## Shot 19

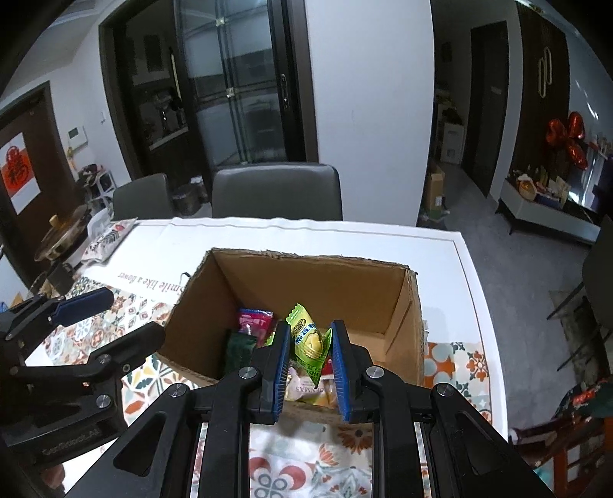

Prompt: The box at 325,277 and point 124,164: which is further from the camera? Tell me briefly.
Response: My answer is point 124,164.

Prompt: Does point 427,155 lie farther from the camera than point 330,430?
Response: yep

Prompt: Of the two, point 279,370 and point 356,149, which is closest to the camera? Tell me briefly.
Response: point 279,370

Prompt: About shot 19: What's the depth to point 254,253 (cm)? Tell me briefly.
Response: About 25.5 centimeters from the camera.

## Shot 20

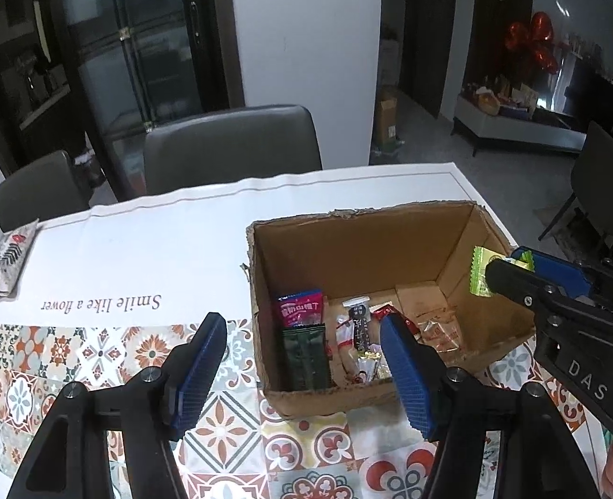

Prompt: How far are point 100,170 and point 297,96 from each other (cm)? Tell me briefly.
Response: It's about 165.7 centimeters.

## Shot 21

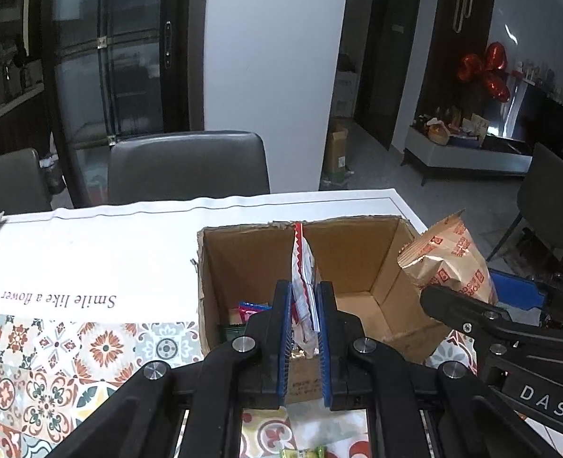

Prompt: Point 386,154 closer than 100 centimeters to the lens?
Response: nope

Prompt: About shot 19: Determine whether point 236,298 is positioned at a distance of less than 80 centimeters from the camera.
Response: yep

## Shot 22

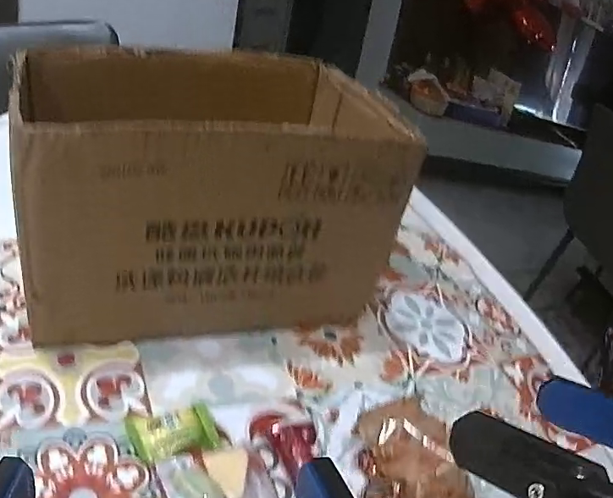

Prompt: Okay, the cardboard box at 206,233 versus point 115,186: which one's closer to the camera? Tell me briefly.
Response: Point 115,186 is the nearer one.

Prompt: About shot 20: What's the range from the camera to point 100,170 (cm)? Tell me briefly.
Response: It's 174.9 centimeters away.

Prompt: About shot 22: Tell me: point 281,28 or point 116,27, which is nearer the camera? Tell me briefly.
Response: The nearer one is point 116,27.

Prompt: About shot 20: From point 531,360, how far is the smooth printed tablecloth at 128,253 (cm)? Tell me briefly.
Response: Roughly 63.9 centimeters in a straight line.

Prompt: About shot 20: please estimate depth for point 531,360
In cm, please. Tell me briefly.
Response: Depth: 28.4 centimeters.

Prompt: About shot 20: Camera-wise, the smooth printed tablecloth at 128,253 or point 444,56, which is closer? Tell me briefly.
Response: The smooth printed tablecloth at 128,253 is nearer.

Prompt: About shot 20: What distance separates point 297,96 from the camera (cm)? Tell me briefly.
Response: It's 112.9 centimeters away.

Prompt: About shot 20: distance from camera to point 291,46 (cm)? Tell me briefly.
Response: Close to 95.3 centimeters.

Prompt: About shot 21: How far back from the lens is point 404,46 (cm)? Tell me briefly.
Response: That's 214.6 centimeters.

